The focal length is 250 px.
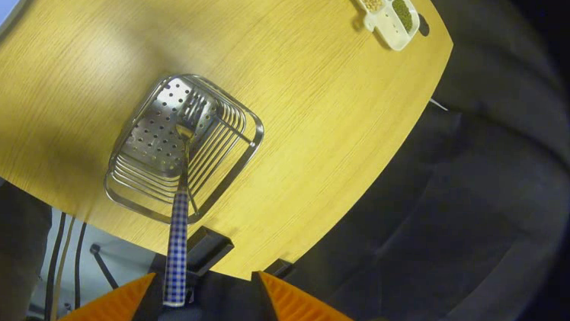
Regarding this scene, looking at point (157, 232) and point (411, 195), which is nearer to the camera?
point (157, 232)

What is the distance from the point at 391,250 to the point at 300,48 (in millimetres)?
607

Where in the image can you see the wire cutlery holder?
(249, 136)

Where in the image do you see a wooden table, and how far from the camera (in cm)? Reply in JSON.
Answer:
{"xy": [207, 9], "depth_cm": 19.4}

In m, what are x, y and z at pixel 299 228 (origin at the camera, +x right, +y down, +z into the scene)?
(0.026, 0.121, 0.385)

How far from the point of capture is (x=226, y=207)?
300 millimetres

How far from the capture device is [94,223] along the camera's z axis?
0.719 feet

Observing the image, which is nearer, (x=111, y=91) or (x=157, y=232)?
(x=111, y=91)

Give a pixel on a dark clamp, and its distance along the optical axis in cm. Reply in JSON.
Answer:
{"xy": [207, 248], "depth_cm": 30.3}

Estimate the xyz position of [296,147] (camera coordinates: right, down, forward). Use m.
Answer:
(0.014, -0.018, 0.310)

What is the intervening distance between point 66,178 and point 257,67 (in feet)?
0.80

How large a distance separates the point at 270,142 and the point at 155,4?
0.21m

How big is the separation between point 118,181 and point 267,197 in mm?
186

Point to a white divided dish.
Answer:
(384,5)

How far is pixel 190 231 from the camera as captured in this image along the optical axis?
29.5cm

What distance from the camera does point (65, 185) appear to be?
185mm

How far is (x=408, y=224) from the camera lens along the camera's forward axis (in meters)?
0.58

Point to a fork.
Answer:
(177, 245)

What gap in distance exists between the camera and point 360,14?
0.28 m

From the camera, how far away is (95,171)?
19.9 centimetres

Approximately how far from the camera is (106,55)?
16.4 centimetres

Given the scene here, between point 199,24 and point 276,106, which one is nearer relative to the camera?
point 199,24
